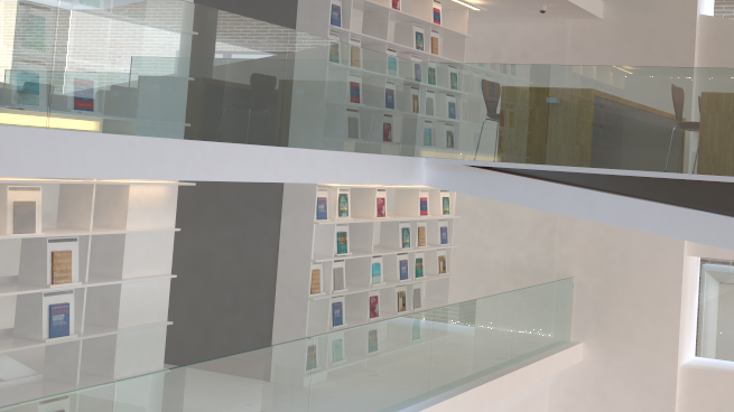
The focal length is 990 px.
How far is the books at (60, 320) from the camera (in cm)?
614.7
